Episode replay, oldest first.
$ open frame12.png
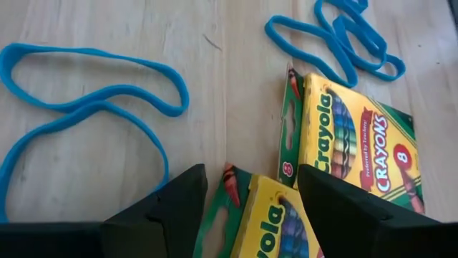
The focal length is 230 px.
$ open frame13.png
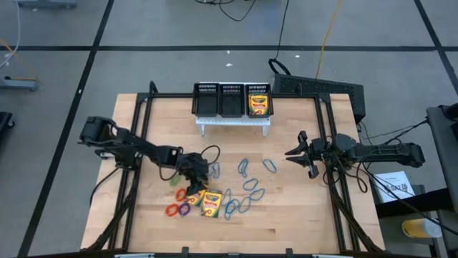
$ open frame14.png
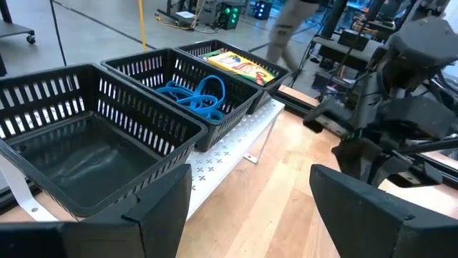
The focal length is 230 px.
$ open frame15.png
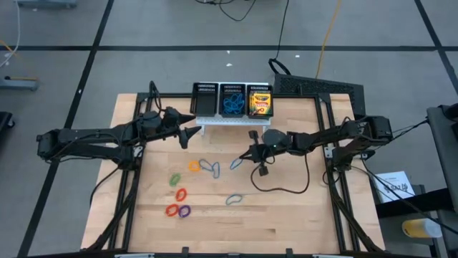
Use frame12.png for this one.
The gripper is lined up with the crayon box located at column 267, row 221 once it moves 0.006 metres right and 0.018 metres down.
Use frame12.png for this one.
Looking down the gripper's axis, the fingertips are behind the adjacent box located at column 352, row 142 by 0.030 metres.
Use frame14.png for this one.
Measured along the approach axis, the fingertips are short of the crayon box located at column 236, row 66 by 0.270 metres.
